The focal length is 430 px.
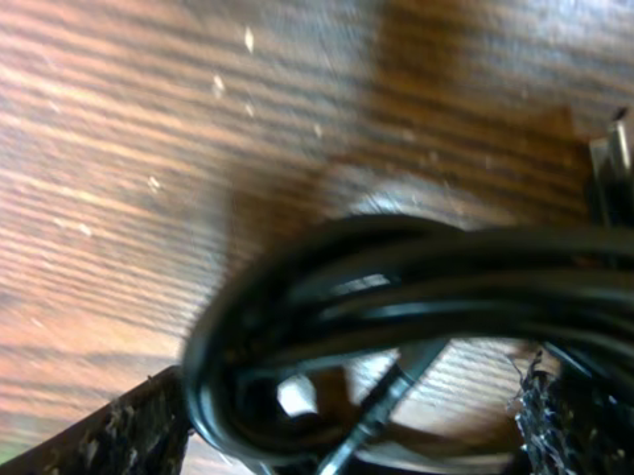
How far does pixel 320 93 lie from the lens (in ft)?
0.257

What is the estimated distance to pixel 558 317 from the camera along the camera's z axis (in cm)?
7.2

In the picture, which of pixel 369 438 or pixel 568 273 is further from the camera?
pixel 369 438

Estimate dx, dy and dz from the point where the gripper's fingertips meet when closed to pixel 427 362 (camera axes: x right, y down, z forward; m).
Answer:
(0.018, -0.004, 0.006)

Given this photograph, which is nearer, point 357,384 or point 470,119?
point 470,119

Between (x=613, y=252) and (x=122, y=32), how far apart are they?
96 millimetres

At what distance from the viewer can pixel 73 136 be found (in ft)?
0.311

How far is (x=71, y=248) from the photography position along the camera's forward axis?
0.111 meters

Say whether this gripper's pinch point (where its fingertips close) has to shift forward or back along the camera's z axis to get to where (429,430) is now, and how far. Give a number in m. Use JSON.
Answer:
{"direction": "forward", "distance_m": 0.022}

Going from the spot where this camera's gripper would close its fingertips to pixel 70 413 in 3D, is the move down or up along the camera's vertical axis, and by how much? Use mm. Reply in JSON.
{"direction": "down", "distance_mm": 24}

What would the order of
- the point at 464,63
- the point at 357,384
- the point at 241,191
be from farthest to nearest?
1. the point at 357,384
2. the point at 241,191
3. the point at 464,63

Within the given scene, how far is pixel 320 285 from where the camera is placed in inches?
3.44

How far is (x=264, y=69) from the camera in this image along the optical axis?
0.078 meters

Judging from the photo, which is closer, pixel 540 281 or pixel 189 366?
pixel 540 281

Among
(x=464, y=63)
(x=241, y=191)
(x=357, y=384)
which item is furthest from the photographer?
(x=357, y=384)

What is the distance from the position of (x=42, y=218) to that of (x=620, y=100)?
0.124 metres

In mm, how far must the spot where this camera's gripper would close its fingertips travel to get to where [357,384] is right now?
20

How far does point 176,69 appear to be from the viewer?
82 millimetres

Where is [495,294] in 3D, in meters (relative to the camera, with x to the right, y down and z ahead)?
(0.032, 0.010, 0.073)

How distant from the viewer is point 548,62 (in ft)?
0.219

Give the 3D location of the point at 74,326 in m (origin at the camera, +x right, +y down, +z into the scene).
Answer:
(-0.067, 0.025, 0.126)

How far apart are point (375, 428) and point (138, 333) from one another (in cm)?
6.9

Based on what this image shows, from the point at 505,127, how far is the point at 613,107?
0.018 metres

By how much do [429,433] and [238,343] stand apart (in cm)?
6.3

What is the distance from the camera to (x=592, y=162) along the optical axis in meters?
0.072

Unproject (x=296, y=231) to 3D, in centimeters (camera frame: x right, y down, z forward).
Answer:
(-0.4, -0.1, 9.4)

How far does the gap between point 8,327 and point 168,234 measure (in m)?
0.068
